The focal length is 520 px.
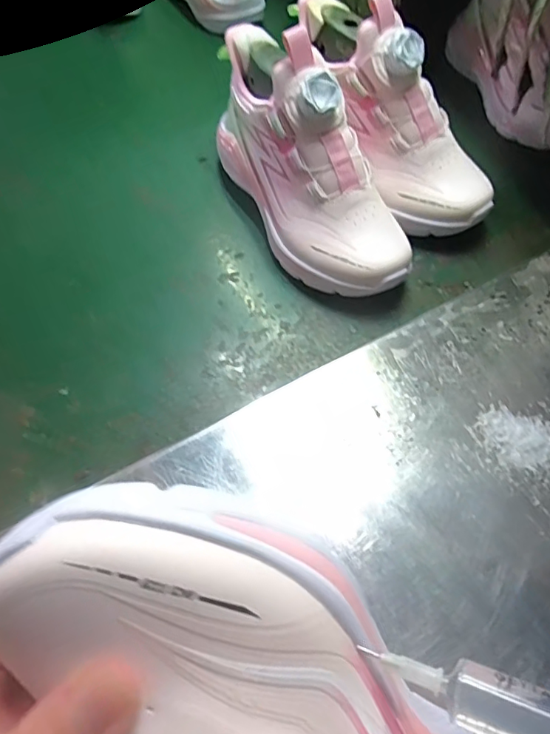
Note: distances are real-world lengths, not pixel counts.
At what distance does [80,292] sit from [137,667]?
1.069 ft

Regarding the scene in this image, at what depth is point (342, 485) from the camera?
1.015ft

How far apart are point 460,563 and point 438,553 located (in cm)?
1.3

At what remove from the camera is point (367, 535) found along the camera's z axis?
294 millimetres

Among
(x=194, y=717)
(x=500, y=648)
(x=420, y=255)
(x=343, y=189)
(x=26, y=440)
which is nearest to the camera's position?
(x=194, y=717)

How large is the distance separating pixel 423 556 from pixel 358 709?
0.154m

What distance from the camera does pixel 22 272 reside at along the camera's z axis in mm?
413

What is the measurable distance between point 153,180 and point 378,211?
21.3 centimetres

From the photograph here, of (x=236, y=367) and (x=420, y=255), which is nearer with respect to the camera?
(x=236, y=367)

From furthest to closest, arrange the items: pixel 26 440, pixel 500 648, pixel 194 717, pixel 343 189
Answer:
pixel 343 189
pixel 26 440
pixel 500 648
pixel 194 717

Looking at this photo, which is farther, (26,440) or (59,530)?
(26,440)

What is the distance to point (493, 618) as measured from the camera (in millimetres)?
276

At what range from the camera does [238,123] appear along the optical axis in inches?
16.58

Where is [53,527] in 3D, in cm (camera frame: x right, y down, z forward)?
(-5.9, 4.3, 13.8)

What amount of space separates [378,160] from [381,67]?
67 mm

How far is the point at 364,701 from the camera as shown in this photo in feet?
0.502

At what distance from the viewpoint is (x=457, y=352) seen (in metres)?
0.359

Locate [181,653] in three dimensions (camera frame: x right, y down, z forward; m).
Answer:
(-0.025, 0.075, 0.136)

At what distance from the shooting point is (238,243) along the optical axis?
0.439 meters

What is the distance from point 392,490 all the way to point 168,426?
15.3 centimetres

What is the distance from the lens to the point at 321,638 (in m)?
0.151

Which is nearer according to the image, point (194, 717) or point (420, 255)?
point (194, 717)

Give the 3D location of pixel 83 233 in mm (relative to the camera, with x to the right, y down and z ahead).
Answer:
(-161, -113, 438)
